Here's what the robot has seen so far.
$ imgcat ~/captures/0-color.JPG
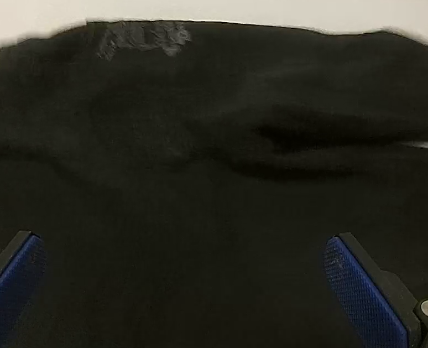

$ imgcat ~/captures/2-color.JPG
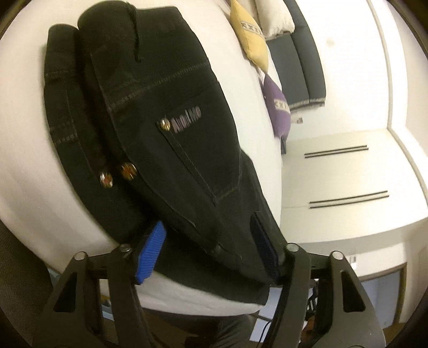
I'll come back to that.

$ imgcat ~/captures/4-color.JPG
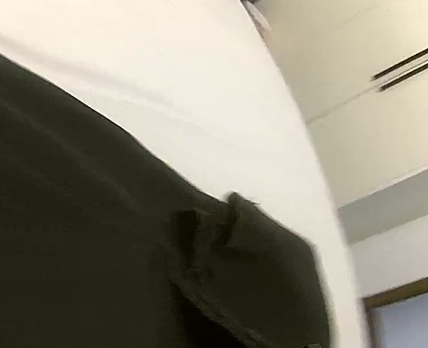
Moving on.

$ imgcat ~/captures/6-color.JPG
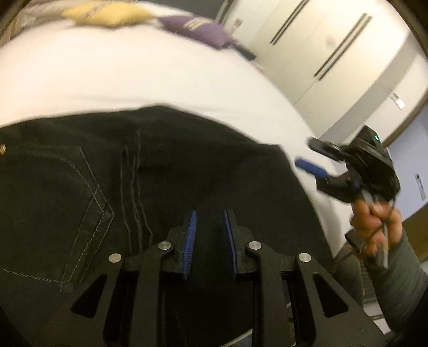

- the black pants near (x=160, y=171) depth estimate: 14.5 cm.
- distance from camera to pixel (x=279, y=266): 6.2 cm.
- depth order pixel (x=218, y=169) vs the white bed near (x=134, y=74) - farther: The white bed near (x=134, y=74).
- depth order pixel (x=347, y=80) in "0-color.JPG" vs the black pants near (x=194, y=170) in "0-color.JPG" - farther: Pixel (x=347, y=80) in "0-color.JPG".
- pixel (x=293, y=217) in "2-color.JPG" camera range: 168.0 cm.
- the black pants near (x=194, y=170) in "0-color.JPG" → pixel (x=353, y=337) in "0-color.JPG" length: 15.9 cm.
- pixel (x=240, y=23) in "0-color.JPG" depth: 38.2 cm.
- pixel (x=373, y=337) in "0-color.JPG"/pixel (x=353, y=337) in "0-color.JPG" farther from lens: Pixel (x=353, y=337) in "0-color.JPG".
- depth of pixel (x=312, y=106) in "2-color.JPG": 197.2 cm.
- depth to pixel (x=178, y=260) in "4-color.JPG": 21.7 cm.
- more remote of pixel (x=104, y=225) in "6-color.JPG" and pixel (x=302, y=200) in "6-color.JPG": Pixel (x=302, y=200) in "6-color.JPG".
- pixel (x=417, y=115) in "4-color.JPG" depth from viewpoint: 140.8 cm.
